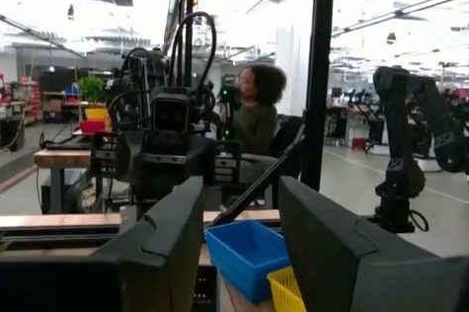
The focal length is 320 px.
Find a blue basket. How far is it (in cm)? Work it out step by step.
Position in the image: (246, 246)
Edges: (225, 277), (269, 228)
Size in the image = sqrt((269 - 225)**2 + (277 - 228)**2) = 66 px
Real size ~ 12.1 cm
Depth = focal length * real size / size in the image = 320 * 12.1 / 66 = 58.7 cm
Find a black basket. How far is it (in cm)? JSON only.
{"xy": [206, 287], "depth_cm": 46.7}
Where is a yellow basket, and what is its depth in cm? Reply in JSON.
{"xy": [285, 291], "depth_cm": 44.4}
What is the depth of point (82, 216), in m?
0.790
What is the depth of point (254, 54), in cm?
494.4
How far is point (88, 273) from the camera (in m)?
0.033
